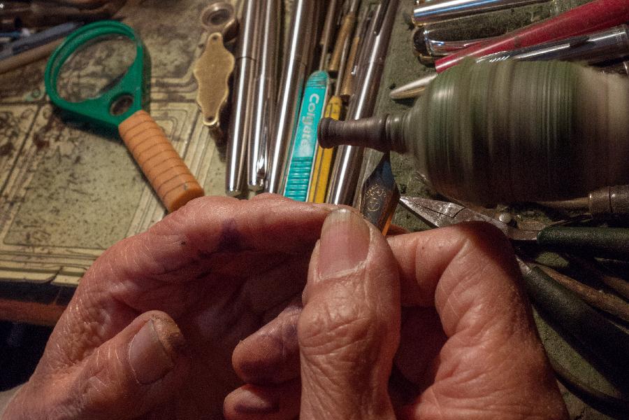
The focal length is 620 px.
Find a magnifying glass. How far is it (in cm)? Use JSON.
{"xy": [118, 101], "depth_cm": 16.4}
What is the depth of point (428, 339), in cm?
10.4
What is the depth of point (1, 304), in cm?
14.7
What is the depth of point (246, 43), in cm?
15.7
